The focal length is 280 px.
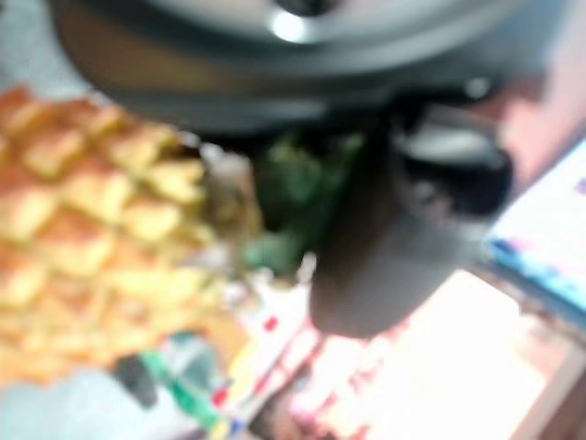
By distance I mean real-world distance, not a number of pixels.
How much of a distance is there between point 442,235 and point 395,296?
0.022 metres

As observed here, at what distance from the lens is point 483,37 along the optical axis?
41 mm

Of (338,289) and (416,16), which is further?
(338,289)

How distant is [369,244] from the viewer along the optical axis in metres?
0.057

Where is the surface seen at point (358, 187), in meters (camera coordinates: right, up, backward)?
(0.012, 0.009, -0.059)

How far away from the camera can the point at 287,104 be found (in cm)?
5.2

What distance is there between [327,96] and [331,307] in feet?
0.172

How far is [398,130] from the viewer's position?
0.052 metres

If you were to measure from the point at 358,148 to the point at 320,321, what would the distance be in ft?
0.165

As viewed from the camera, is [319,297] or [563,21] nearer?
[563,21]

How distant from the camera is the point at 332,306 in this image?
2.97 inches

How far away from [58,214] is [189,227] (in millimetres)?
39

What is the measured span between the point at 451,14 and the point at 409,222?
31 millimetres

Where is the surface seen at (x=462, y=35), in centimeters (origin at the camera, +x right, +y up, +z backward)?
(2.4, 2.9, -4.1)

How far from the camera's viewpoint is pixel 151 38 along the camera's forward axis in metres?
0.042

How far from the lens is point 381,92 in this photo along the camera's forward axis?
4.9 centimetres

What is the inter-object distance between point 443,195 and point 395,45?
0.028 m

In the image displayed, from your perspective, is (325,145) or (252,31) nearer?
(252,31)

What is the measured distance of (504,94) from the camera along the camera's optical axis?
50 millimetres

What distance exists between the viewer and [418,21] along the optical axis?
0.129 feet

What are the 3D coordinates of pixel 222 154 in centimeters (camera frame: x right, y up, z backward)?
(-2.6, 2.4, -8.7)
